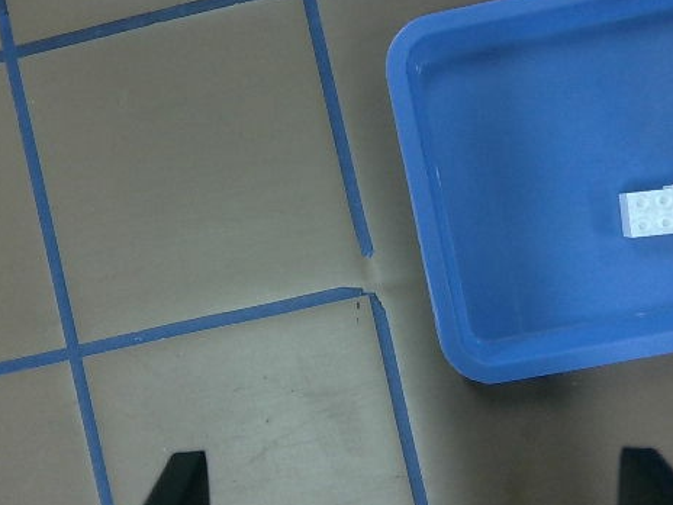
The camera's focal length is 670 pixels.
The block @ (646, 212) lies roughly 37 cm from the fingertips.
